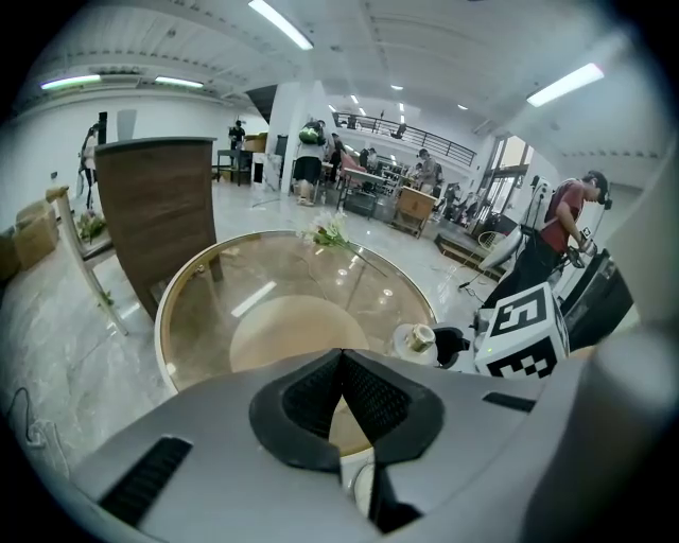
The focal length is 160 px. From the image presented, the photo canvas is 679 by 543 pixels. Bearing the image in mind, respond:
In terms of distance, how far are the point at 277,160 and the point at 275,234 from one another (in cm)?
341.0

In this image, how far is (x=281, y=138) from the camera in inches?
115.11

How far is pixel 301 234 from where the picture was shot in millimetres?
456

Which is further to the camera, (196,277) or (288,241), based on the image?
(288,241)

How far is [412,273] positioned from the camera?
1.544 m

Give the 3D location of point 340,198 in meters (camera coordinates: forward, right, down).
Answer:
(2.791, -0.014, -1.313)

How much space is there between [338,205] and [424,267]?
6.382ft

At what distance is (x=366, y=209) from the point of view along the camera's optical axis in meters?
2.959

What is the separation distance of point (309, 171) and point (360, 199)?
1115 millimetres

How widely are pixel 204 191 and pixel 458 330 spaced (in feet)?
3.115

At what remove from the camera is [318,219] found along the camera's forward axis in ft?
1.550

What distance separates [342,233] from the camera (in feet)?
1.662

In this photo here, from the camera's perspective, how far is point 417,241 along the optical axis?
2552 millimetres

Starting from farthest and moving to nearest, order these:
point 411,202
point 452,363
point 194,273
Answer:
point 411,202
point 194,273
point 452,363

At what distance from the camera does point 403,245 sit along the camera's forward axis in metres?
2.153

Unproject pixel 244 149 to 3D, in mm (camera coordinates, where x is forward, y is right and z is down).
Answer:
(2842, -2227, -2812)

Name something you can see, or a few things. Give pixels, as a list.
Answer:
- container [415,342]
- glass table [213,297]

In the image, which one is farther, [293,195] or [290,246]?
[293,195]
